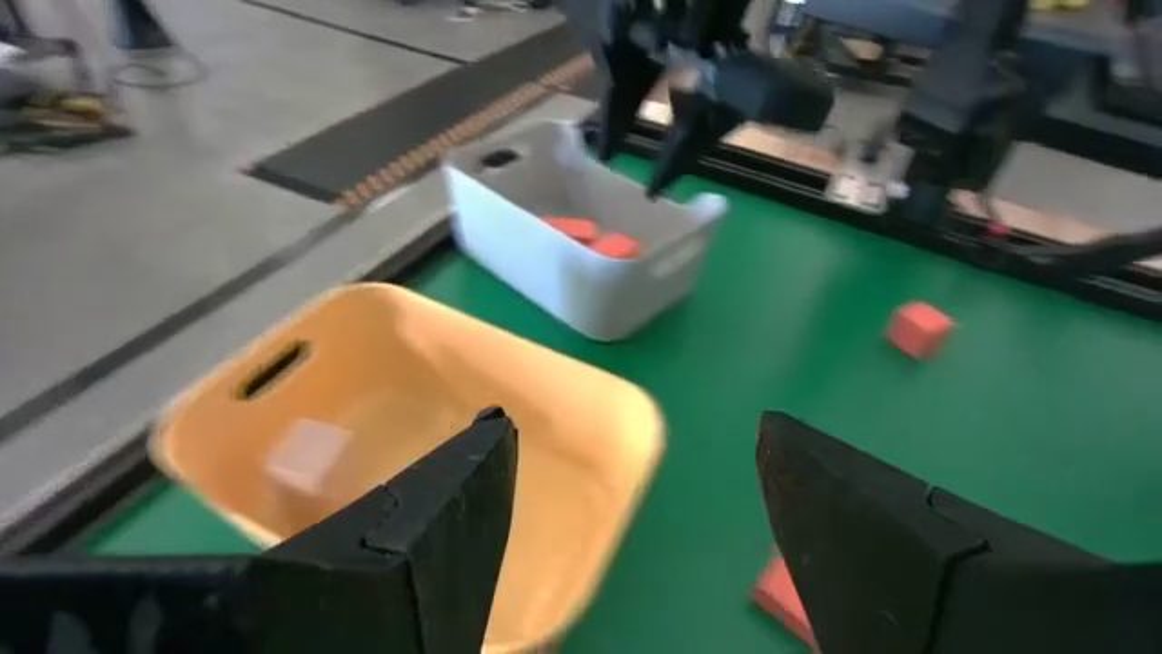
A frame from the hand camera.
Question: Could you tell me the width of the red block @ column 921, row 326?
a) 1.5 inches
b) 3.3 inches
c) 0.3 inches
d) 0.7 inches
Answer: a

Question: Which object lies further away from the lens, the red block @ column 921, row 326 or the orange bin?
a) the red block
b) the orange bin
Answer: a

